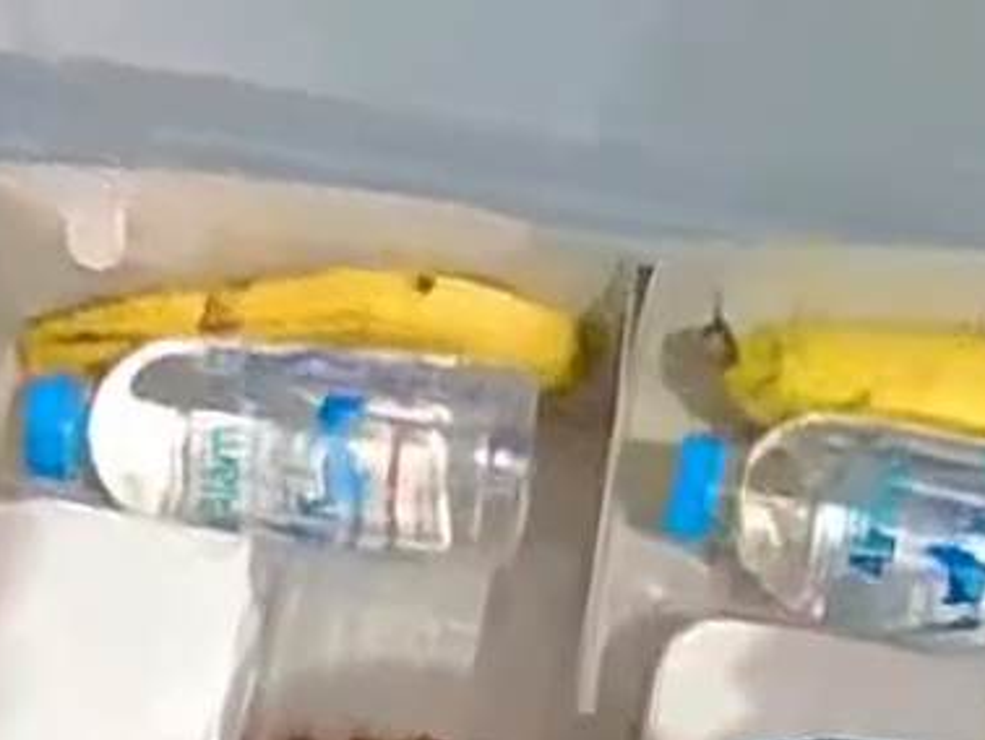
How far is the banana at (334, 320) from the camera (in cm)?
61.9
